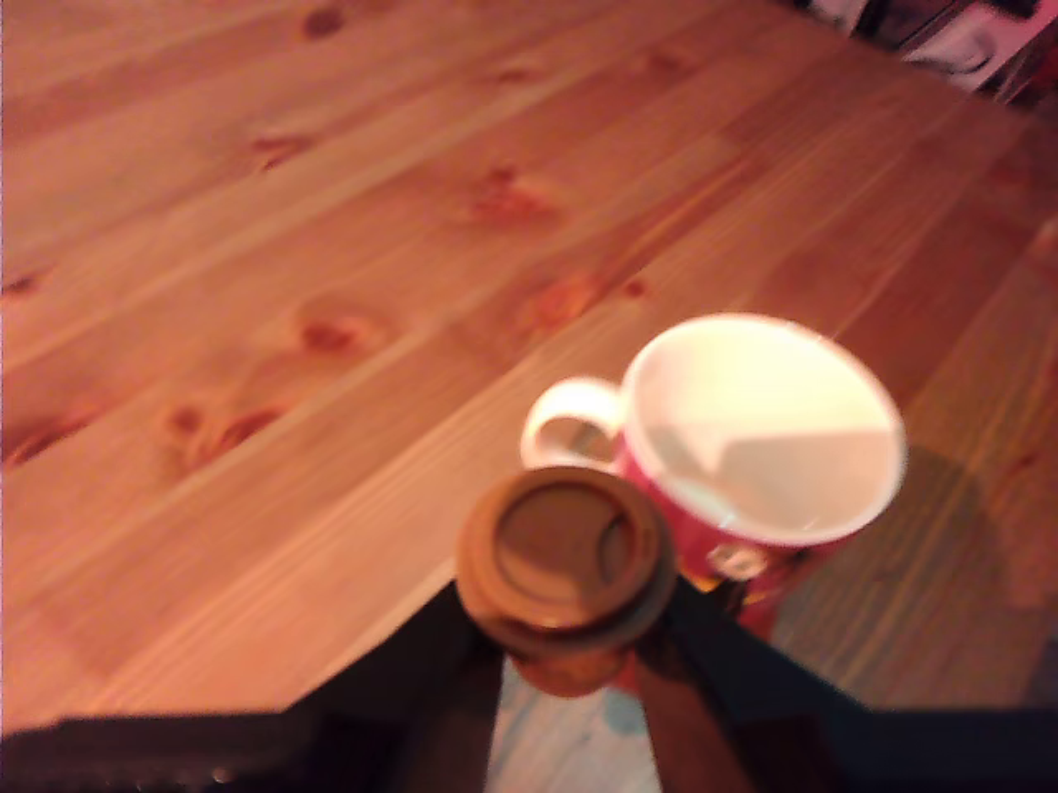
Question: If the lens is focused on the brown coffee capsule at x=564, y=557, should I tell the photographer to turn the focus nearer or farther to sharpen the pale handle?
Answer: Farther

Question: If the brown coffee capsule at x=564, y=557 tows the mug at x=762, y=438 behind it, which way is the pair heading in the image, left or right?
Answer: Left

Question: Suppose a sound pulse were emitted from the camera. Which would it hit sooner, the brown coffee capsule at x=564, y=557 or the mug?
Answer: The brown coffee capsule

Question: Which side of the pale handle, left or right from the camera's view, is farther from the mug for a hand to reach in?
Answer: Left

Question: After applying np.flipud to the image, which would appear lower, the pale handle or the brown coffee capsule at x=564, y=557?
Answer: The pale handle

